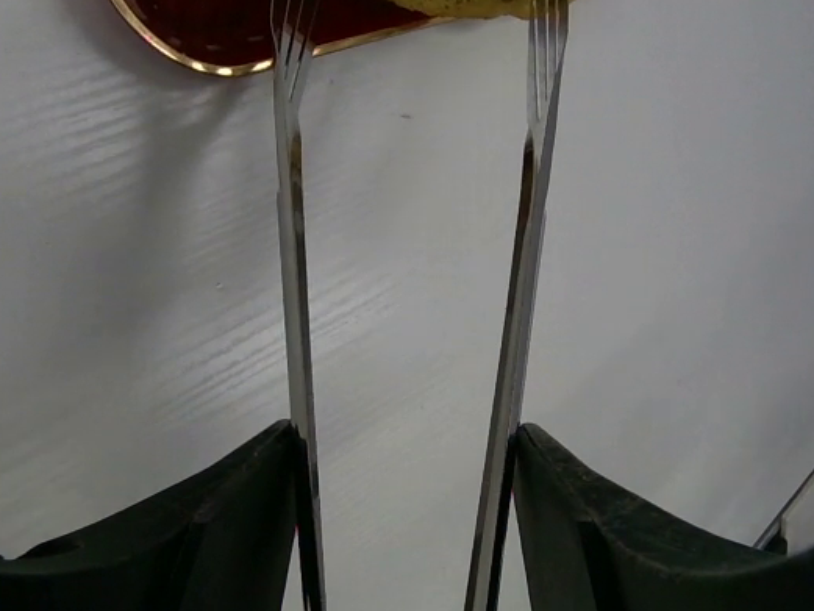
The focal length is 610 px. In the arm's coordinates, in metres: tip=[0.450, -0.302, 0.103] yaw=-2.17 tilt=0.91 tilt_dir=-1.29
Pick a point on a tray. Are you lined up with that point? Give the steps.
Tray: at (208, 28)
Going straight down, the gripper lands at: (265, 363)
Offset right in the image ~ -0.015 m
Offset up in the image ~ 0.101 m
Image right, in the arm's axes = (cos(yaw), sin(yaw)) = (cos(-2.17), sin(-2.17)) = (-0.564, -0.826)
Image up, in the arm's axes = (-sin(yaw), cos(yaw)) = (0.826, -0.564)
Move = offset right * image right + offset up * image up = -0.015 * (-0.564, -0.826) + 0.101 * (0.826, -0.564) = (0.092, -0.045) m
New position = tip + move = (0.450, -0.302) + (0.092, -0.045) = (0.542, -0.347) m
Distance to move = sqrt(0.092**2 + (-0.045)**2) = 0.102 m
Lined up (within 0.02 m)? 0.102 >= 0.02, so no
